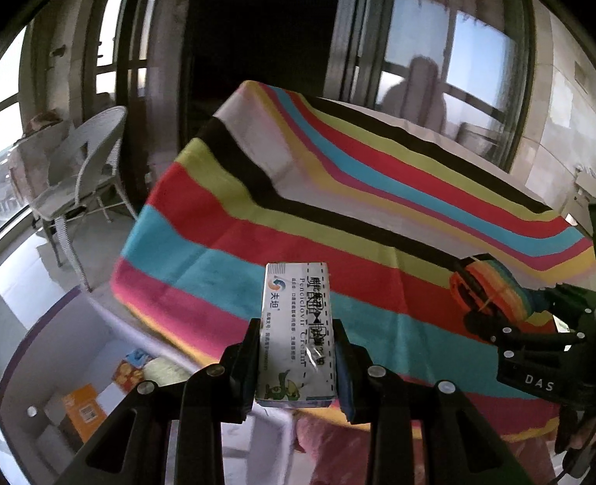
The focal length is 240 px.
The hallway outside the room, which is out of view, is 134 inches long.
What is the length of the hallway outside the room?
134 inches
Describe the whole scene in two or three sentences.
A black gripper holds up a small white box with printed text in front of a surface covered by a brightly striped cloth. A pale bin with several items inside sits at the lower left, and another black gripper mechanism is at the right. Behind them are a light-coloured chair and large windows.
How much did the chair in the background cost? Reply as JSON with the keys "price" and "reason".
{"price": null, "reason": "The photo can't show what the chair cost."}
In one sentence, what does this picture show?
It shows a black gripper holding a small printed box near a colourful striped cloth, in a room with windows and a chair.
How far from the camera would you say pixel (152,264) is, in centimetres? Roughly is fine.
I'd estimate 22 cm.
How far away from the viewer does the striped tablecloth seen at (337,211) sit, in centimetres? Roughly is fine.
Maybe 36 cm.
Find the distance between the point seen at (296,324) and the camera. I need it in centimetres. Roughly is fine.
The point seen at (296,324) sits about 10 cm away.
